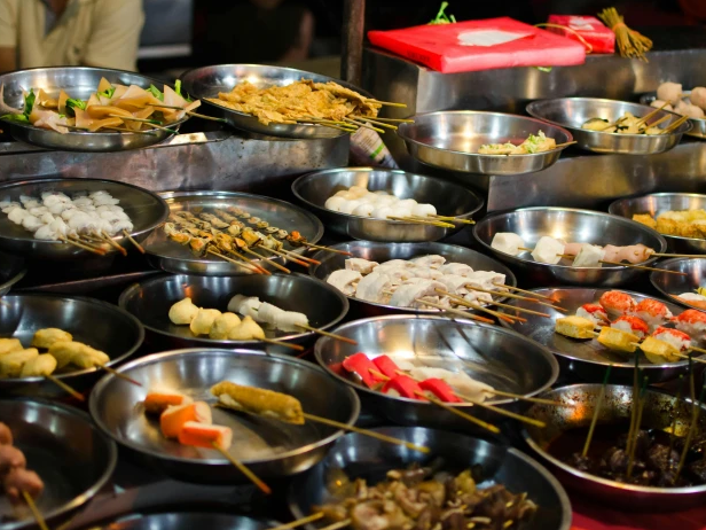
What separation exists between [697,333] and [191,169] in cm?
226

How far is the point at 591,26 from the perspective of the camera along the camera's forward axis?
17.6 feet

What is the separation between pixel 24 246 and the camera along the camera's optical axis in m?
3.18

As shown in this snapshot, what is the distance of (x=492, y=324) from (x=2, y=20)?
4.10m

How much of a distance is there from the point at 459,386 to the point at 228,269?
1.06 metres

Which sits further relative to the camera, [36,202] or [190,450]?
[36,202]

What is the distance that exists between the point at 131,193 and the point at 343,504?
1.89 m

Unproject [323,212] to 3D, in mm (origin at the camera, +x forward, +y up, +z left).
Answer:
(4015, 229, 128)

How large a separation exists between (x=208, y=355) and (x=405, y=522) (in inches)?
36.8

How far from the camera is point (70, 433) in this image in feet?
8.68

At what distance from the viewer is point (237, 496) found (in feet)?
8.65

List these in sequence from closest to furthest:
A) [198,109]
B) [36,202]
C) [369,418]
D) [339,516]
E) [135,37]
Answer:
[339,516]
[369,418]
[36,202]
[198,109]
[135,37]

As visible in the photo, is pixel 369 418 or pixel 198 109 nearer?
pixel 369 418

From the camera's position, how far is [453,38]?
4901 mm

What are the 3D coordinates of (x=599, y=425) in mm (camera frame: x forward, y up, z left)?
(3144, -554, -856)

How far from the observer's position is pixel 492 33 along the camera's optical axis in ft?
16.5

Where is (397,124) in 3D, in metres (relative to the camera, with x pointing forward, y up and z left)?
(4.74, 0.73, -0.23)

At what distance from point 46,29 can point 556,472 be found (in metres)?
4.69

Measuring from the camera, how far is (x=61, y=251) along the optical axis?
3230 millimetres

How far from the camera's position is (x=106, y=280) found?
141 inches

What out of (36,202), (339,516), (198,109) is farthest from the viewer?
(198,109)

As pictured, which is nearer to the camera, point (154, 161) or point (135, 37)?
point (154, 161)

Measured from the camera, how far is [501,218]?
4407mm
